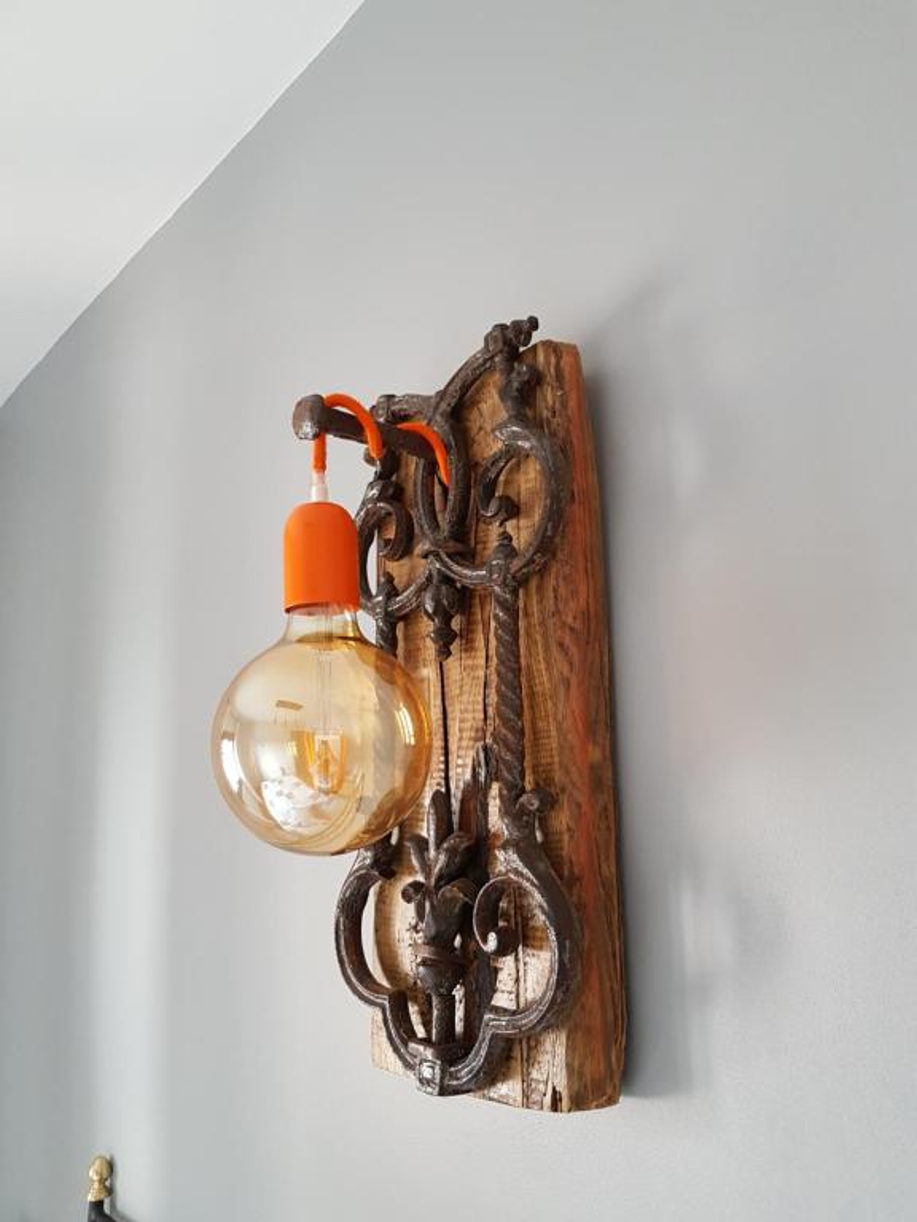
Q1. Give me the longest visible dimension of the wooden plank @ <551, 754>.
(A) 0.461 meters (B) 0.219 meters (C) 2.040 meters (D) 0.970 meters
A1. (A) 0.461 meters

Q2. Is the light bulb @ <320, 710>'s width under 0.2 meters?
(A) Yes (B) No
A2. (A) Yes

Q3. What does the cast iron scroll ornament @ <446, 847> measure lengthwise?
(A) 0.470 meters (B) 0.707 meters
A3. (A) 0.470 meters

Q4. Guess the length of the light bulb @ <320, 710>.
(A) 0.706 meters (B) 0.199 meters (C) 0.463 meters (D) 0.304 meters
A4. (B) 0.199 meters

